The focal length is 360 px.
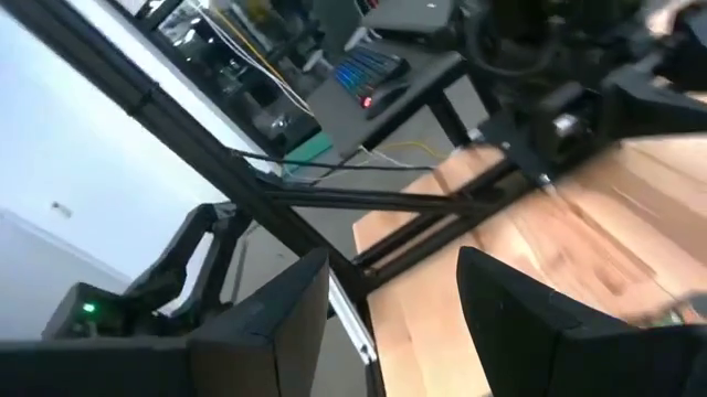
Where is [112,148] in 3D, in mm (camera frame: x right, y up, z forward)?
(-1725, 351, 2458)

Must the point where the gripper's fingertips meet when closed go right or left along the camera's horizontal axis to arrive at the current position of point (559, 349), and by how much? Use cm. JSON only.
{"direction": "right", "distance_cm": 2.3}

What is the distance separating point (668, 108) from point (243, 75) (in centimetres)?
334.8

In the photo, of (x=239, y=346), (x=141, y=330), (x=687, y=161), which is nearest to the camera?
(x=239, y=346)

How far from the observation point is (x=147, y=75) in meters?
0.386

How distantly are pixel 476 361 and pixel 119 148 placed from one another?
281.4cm

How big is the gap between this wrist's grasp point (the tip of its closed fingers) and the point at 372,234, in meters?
0.587

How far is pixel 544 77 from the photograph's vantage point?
1.052 feet

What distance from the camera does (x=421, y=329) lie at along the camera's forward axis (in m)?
0.482

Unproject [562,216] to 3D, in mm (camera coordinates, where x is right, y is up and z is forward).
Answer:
(258, -23, 456)

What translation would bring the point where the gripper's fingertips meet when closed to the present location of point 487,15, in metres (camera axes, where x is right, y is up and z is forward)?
(0.100, 0.179, 0.202)

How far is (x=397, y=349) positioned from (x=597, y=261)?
0.878 ft

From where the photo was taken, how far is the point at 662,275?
0.344 metres

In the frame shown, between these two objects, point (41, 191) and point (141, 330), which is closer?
point (141, 330)

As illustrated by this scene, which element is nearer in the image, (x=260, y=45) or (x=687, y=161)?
(x=687, y=161)

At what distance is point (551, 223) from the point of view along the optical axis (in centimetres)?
46.1

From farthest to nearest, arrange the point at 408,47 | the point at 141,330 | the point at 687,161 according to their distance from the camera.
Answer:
1. the point at 408,47
2. the point at 141,330
3. the point at 687,161

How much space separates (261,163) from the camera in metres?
0.503

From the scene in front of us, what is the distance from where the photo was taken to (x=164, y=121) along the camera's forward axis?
1.288 ft

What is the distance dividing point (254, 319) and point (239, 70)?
3464mm

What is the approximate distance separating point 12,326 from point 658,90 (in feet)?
10.068

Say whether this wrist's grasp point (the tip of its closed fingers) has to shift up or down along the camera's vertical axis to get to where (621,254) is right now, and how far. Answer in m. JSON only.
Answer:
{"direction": "down", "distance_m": 0.041}

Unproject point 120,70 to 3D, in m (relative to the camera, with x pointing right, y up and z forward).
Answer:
(-0.243, 0.131, 0.359)

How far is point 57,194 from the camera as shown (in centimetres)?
227.5

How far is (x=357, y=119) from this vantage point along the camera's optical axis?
998mm

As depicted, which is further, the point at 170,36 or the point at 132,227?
the point at 170,36

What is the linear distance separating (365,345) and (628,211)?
14.77 inches
